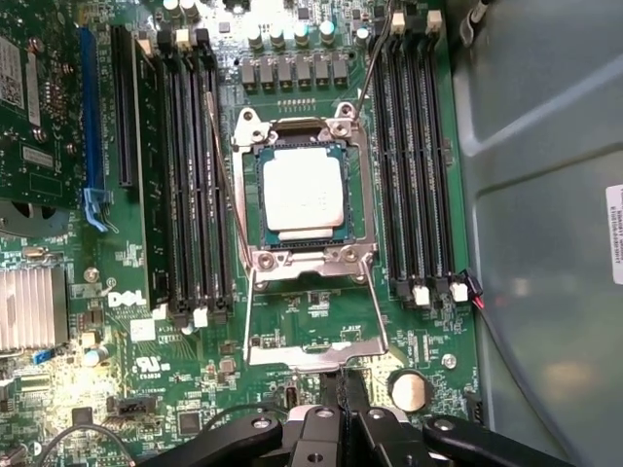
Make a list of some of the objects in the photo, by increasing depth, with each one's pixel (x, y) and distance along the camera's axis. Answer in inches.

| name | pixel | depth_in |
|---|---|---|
| silver heatsink | [33, 303] | 7.8 |
| black memory slot | [224, 298] | 8.0 |
| cylindrical capacitor | [96, 356] | 8.0 |
| blue expansion slot | [95, 195] | 8.0 |
| metal CPU socket bracket | [354, 259] | 8.2 |
| black memory slot | [122, 40] | 8.2 |
| black memory slot | [180, 184] | 8.3 |
| cylindrical capacitor | [254, 37] | 8.3 |
| black memory slot | [201, 228] | 8.3 |
| cylindrical capacitor | [276, 34] | 8.4 |
| cylindrical capacitor | [301, 30] | 8.4 |
| cylindrical capacitor | [327, 28] | 8.4 |
| green expansion card | [207, 207] | 8.4 |
| cylindrical capacitor | [362, 34] | 8.4 |
| black memory slot | [391, 242] | 8.5 |
| black memory slot | [426, 201] | 8.5 |
| black memory slot | [427, 61] | 8.6 |
| black memory slot | [395, 69] | 8.6 |

